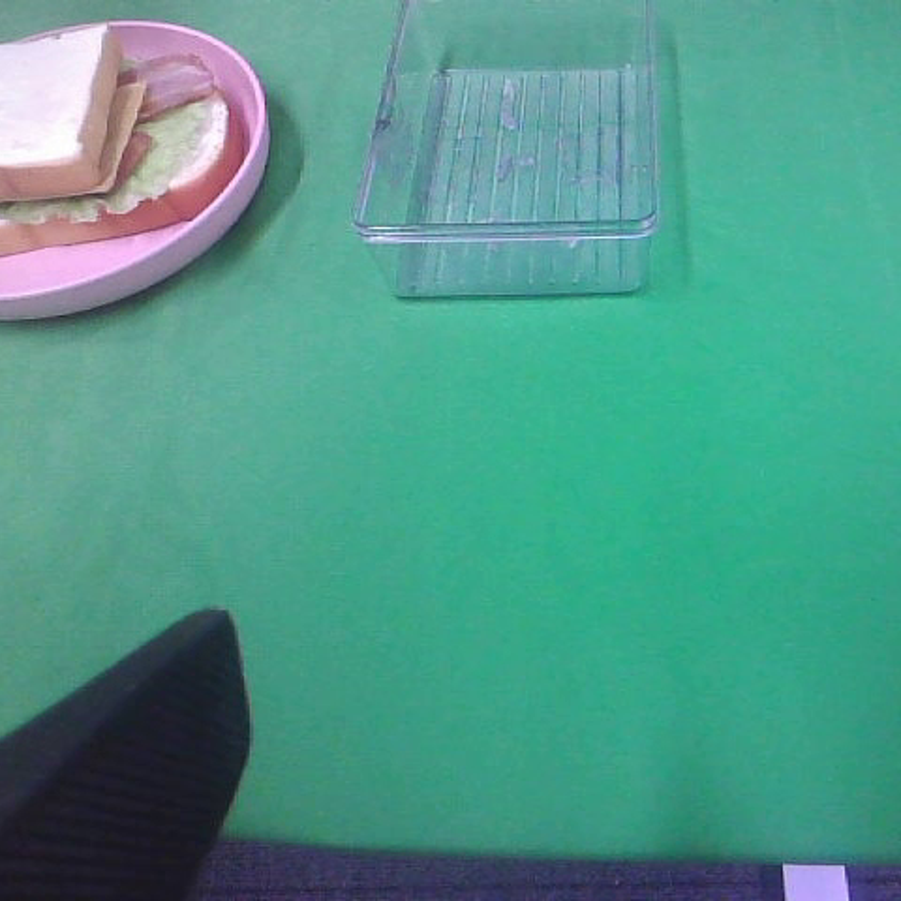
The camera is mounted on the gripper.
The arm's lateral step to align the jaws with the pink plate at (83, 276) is 213 millimeters to the left.
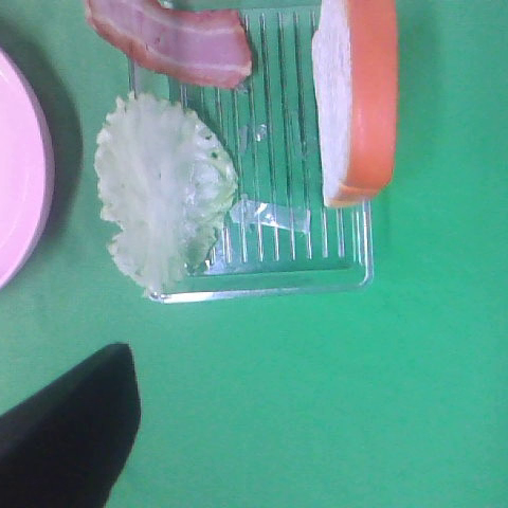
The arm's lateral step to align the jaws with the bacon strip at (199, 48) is 79 millimeters to the left.
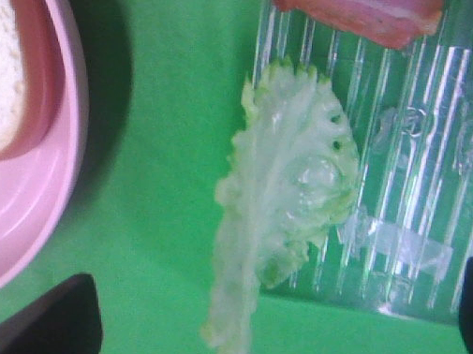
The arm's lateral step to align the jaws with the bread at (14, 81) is 93 millimeters to the left.
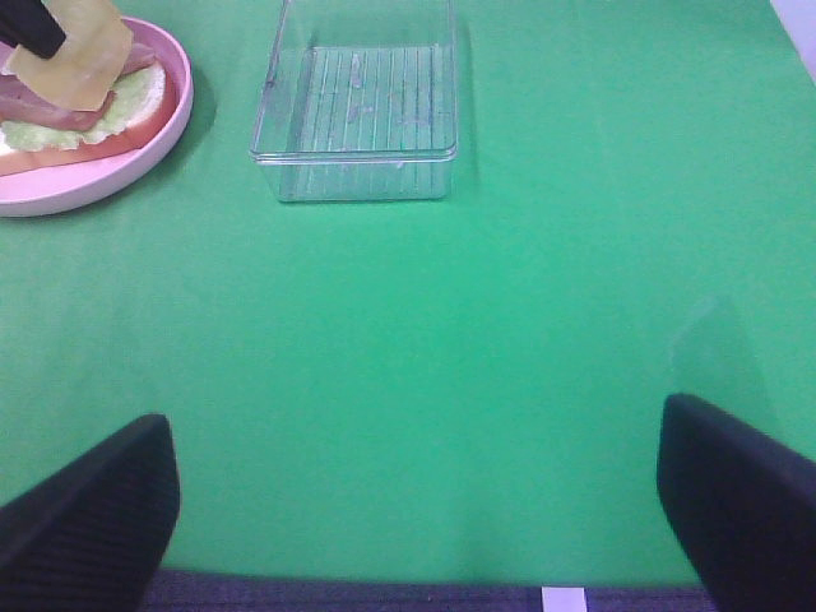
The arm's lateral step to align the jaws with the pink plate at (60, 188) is 235 millimeters to the left.
